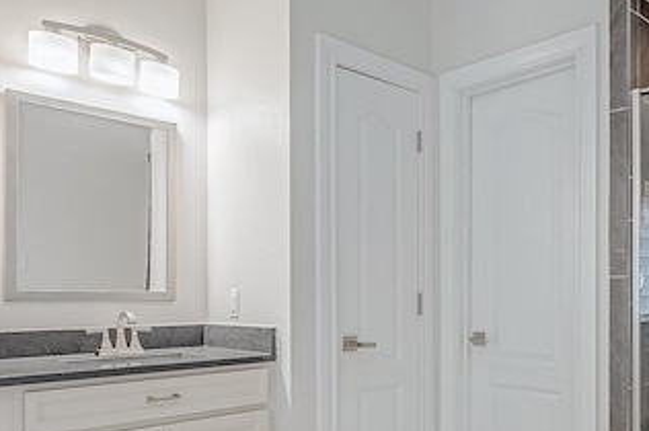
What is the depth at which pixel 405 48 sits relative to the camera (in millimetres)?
3063

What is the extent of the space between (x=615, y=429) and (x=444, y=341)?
2.85 feet

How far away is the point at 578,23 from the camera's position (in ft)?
8.67

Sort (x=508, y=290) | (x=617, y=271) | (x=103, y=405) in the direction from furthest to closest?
(x=508, y=290), (x=617, y=271), (x=103, y=405)

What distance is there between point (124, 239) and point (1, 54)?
0.86 metres

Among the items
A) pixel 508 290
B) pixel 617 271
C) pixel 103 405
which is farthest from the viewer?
pixel 508 290

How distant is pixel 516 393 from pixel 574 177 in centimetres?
100

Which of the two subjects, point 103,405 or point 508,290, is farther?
point 508,290

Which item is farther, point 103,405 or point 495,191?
point 495,191

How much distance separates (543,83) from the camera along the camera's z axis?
9.29 ft

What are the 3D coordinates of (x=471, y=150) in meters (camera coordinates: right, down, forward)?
(0.72, -0.30, 3.07)

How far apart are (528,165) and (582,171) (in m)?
0.31

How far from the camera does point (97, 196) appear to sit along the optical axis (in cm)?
268

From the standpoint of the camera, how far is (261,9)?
278cm

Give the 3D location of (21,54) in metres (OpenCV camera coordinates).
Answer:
(-1.22, -0.63, 2.55)

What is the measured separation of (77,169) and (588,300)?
219cm

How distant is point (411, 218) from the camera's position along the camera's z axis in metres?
2.97

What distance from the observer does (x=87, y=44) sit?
271 cm

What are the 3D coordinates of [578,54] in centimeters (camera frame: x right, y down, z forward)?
(104, -65, 260)

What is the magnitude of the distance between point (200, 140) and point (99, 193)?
57 cm

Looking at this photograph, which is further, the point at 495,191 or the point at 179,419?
the point at 495,191

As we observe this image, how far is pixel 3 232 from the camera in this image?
2.40 meters

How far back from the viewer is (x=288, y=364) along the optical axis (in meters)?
2.47
